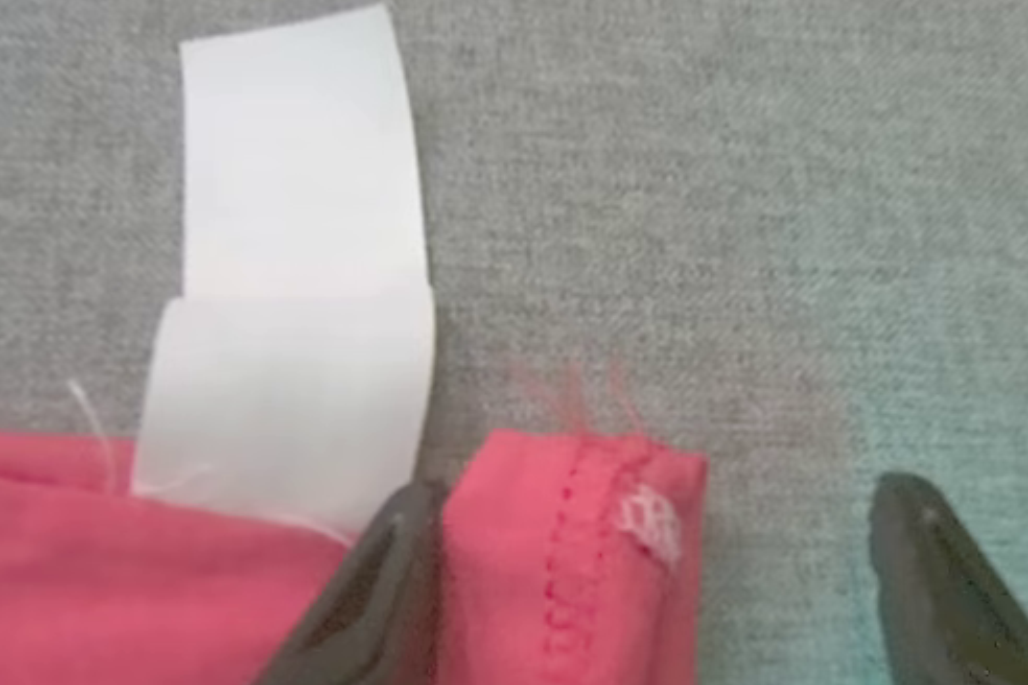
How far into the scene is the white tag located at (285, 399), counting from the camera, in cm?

10.1 centimeters

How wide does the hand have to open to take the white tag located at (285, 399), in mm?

25 millimeters

